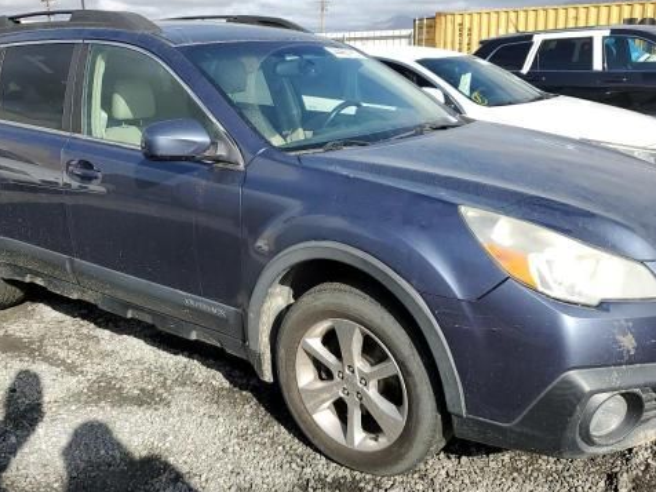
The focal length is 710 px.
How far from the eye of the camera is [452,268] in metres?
2.36

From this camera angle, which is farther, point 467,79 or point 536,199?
point 467,79

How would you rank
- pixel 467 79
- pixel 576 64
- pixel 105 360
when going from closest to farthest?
pixel 105 360, pixel 467 79, pixel 576 64

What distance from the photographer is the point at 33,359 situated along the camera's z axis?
404 centimetres

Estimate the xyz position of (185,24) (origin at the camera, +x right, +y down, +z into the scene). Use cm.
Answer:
(-76, -118, 381)

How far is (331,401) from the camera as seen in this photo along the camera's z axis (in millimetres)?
2888

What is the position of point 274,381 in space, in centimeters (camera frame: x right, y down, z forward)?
(-25, 63, 329)

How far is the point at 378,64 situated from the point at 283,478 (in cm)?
246

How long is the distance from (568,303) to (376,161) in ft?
3.15

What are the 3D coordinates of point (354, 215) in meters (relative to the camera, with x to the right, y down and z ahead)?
(0.10, -0.11, 2.60)

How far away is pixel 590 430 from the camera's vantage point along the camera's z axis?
2337mm

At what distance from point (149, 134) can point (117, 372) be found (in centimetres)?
150

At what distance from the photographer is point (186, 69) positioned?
3.24 meters

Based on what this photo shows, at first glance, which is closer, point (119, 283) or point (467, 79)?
point (119, 283)

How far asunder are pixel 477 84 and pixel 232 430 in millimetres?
4972

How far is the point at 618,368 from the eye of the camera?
2.26m

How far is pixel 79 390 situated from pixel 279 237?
157 centimetres

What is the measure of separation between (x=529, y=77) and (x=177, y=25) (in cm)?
694

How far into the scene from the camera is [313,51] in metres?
3.86

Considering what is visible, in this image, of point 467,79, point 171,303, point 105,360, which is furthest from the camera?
point 467,79

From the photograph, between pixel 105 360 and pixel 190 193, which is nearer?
pixel 190 193

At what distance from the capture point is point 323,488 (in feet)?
9.17

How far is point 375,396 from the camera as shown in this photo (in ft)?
8.89
